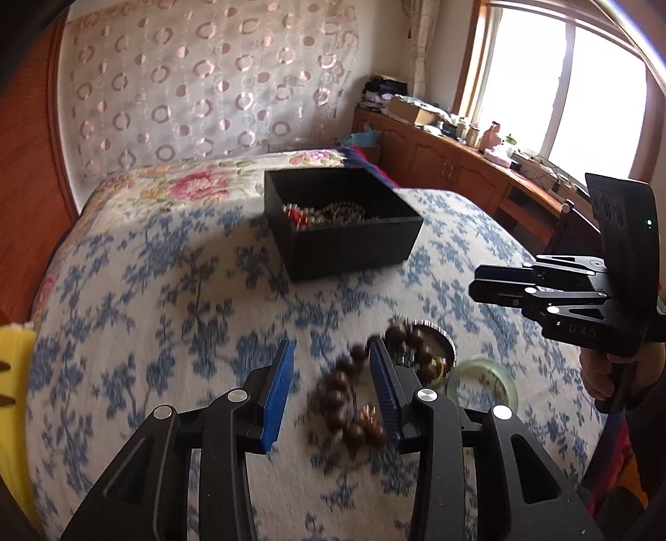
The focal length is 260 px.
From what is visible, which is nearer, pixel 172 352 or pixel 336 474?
pixel 336 474

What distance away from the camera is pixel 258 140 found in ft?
5.787

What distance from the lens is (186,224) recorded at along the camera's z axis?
0.866 feet

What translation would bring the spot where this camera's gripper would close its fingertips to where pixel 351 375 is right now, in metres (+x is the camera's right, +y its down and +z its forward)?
(0.013, 0.028, 0.038)

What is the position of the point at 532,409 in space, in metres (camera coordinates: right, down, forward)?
(0.179, 0.113, 0.156)

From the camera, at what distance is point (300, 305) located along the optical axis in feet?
0.683

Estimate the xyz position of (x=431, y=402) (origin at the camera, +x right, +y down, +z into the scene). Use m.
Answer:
(0.031, 0.037, 0.070)

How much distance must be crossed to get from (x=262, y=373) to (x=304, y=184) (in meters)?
0.247

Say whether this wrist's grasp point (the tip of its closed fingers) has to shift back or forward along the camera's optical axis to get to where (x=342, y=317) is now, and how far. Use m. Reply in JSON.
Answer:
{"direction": "forward", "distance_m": 0.075}

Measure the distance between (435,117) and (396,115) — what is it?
30.1 centimetres

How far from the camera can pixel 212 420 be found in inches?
2.44

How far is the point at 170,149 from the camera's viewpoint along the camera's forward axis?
4.745 ft

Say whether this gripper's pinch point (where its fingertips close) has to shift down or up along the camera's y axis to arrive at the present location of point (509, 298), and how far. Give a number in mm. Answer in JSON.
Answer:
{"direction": "up", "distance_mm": 24}

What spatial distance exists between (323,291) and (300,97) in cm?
205.1

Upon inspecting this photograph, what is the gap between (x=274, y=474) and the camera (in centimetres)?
11.6

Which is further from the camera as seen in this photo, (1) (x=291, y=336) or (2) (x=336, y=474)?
(1) (x=291, y=336)

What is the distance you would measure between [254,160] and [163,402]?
1.262 meters

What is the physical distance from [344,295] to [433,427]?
16.7 cm

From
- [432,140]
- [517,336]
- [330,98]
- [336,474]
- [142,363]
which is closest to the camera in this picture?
[336,474]

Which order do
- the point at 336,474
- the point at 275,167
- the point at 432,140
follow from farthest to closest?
1. the point at 432,140
2. the point at 275,167
3. the point at 336,474

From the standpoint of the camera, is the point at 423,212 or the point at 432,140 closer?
the point at 423,212

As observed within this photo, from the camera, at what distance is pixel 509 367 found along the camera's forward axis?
18.7cm

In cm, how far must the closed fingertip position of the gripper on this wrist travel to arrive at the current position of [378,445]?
7.4

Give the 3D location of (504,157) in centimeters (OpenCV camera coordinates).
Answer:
(99.0, -72.9, 110.1)

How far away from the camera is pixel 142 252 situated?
223 millimetres

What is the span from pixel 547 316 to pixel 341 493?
164 mm

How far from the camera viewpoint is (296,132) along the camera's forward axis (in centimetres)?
182.9
